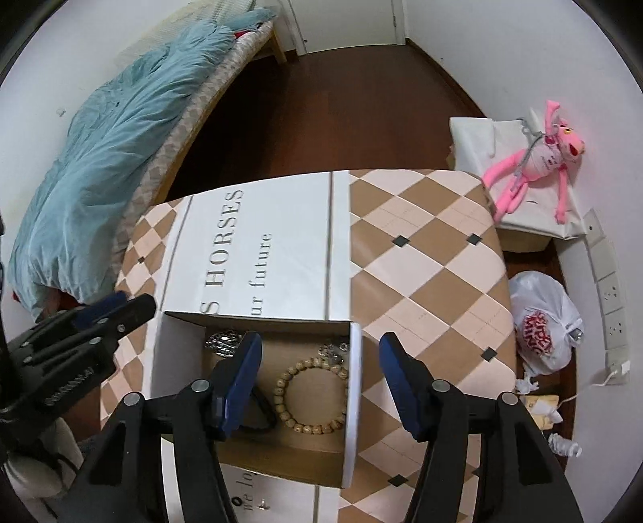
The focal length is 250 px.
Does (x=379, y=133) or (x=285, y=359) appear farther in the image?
(x=379, y=133)

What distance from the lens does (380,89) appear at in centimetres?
106.0

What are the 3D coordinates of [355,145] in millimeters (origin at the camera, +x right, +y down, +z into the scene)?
(148, -529, 919)

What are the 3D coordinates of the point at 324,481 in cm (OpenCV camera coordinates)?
(0.3, 14.1, 12.5)

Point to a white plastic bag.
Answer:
(542, 322)

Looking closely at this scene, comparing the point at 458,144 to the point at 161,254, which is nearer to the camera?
the point at 161,254

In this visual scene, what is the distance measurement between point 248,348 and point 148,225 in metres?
0.396

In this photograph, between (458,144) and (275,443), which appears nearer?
(275,443)

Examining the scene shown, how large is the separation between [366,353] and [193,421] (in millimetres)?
181

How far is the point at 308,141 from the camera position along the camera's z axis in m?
0.986

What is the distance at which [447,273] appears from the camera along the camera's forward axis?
223 mm

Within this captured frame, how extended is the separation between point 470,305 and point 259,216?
0.261 metres

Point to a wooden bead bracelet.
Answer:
(311, 396)

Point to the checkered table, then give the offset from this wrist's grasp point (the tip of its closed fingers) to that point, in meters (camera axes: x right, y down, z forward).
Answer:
(425, 257), offset (0.106, -0.052, 0.105)

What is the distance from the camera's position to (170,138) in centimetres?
49.8

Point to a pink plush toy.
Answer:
(539, 157)

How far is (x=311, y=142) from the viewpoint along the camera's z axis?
977mm

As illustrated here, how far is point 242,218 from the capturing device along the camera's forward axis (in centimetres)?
30.4

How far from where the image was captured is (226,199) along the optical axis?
32.4 centimetres

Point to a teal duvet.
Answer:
(105, 169)

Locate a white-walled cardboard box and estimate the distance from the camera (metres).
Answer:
[356, 402], 0.138 metres

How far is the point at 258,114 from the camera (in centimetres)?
118.1

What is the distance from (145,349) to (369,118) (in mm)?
1175
